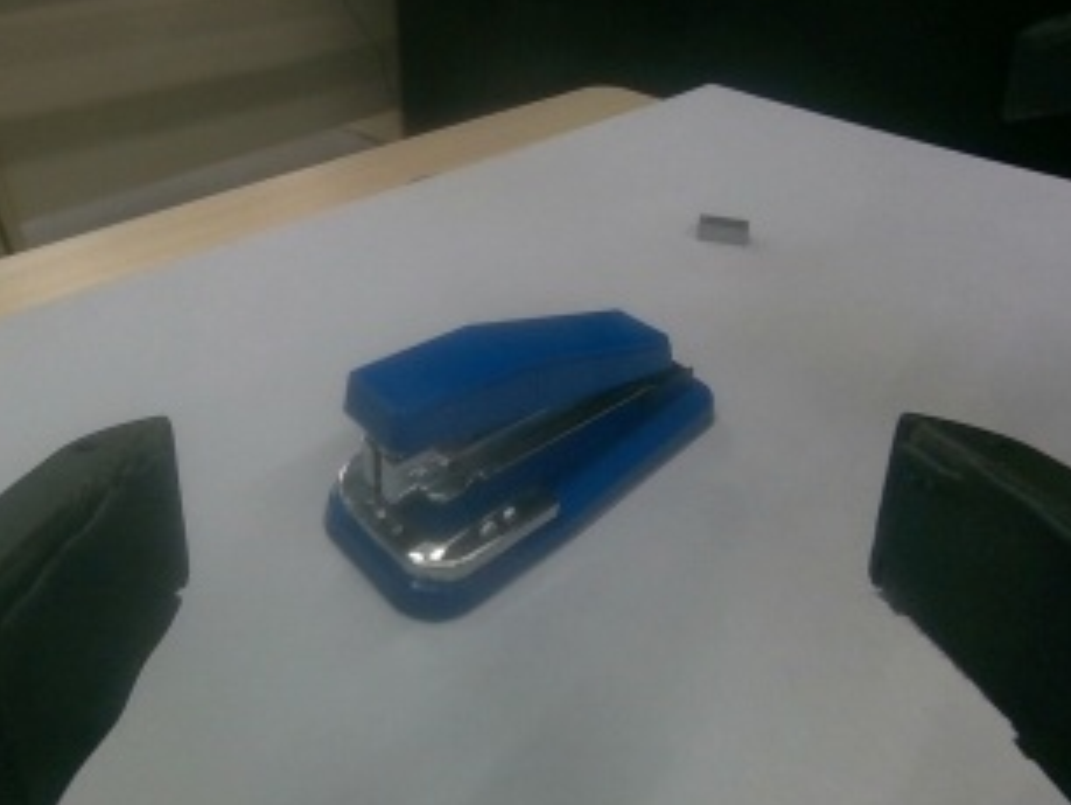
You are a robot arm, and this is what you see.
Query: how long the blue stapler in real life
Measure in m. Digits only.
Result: 0.117
